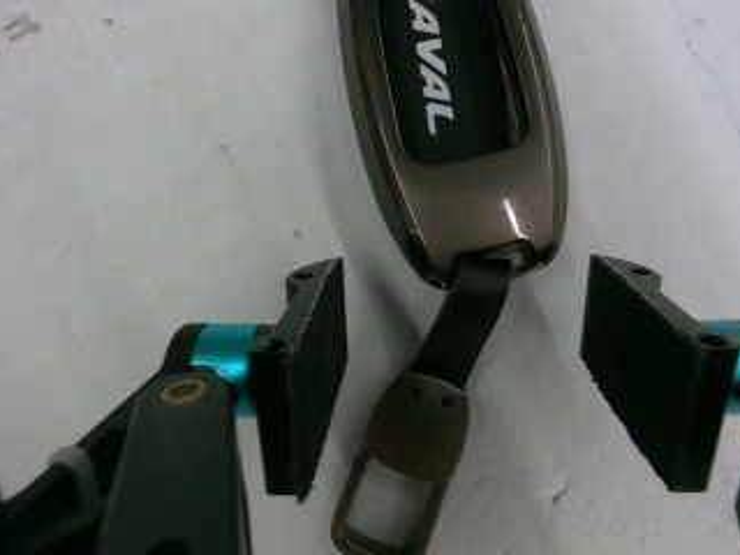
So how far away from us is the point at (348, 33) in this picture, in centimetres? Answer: 10.2 centimeters.
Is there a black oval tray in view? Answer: No.
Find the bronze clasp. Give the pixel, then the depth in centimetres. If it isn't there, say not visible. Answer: (410, 435), 10.1 centimeters
